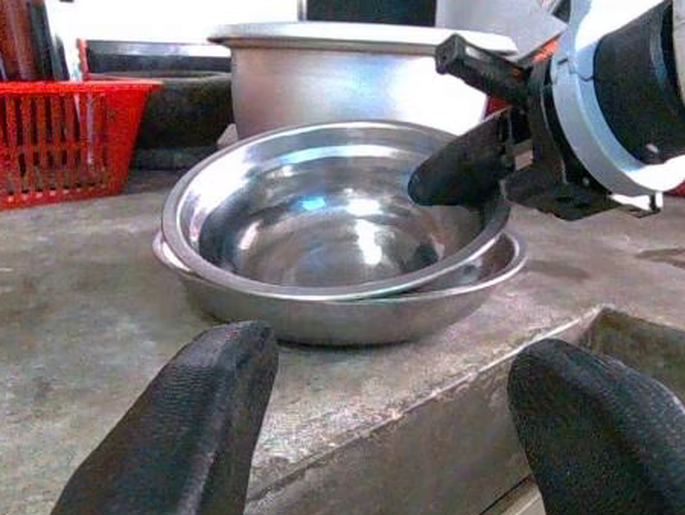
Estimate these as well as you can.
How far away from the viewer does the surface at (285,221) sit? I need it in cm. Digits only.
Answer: 29.9
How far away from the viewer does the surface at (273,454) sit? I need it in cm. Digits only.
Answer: 17.5
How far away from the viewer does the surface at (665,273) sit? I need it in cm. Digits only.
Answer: 34.6
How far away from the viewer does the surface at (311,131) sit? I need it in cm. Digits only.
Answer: 30.0
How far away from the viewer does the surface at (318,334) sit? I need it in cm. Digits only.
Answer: 23.2
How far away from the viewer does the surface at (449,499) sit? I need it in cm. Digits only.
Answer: 24.0
